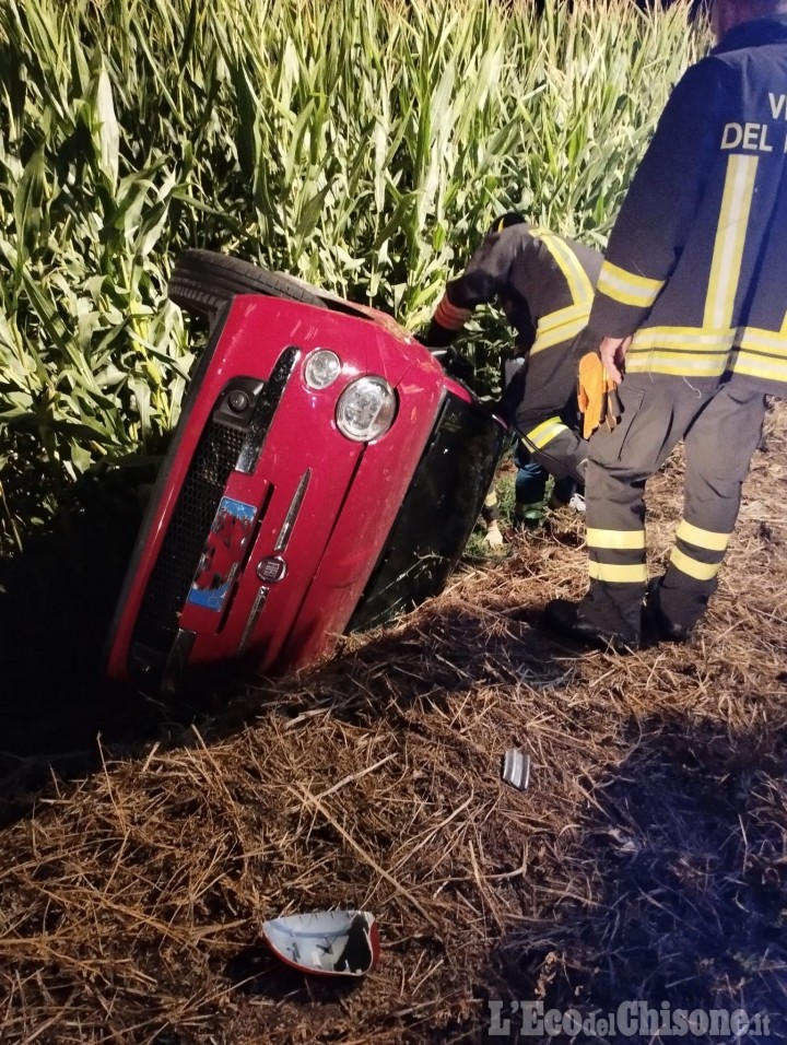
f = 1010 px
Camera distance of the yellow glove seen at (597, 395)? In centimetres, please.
300.9 cm
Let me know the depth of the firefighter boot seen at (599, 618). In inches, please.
125.4 in
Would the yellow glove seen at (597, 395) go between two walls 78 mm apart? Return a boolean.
False
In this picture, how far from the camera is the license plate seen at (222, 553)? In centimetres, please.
272.4 cm
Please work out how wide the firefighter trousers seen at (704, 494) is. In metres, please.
0.475 m
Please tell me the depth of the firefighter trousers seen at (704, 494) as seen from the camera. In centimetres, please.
306.2 cm
